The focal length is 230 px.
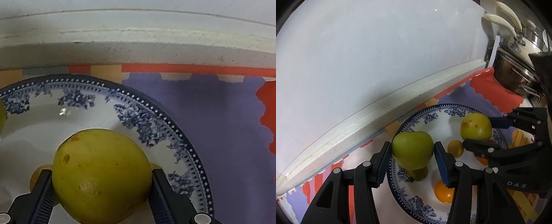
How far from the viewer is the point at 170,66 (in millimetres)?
195

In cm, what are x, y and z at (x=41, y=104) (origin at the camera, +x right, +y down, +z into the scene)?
(-7.8, -0.7, 17.7)

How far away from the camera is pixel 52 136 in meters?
0.168

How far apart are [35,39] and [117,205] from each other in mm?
147

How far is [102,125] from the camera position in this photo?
0.173 m

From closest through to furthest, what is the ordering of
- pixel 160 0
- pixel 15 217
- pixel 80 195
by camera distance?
pixel 15 217 → pixel 80 195 → pixel 160 0

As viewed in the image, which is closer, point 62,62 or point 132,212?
point 132,212

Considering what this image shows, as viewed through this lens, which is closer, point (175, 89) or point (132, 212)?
point (132, 212)

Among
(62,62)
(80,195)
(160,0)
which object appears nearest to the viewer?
(80,195)

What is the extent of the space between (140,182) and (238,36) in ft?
0.513

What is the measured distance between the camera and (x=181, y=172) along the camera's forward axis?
0.153 m

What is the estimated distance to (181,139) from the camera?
0.164 metres

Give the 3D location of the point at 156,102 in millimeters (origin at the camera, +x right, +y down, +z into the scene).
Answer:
(15, -8, 183)

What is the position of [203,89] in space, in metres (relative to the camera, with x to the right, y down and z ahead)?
(0.056, -0.019, 0.192)

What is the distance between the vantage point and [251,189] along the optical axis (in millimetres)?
159

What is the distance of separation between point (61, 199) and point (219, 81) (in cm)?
15.9

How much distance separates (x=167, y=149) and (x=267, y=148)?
0.093m

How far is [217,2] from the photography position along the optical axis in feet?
0.536

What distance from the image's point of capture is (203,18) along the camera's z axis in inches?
6.93

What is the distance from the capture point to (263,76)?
201 millimetres

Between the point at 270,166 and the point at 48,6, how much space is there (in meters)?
0.221

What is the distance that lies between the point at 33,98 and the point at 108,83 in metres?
0.063

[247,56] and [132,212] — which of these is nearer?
[132,212]
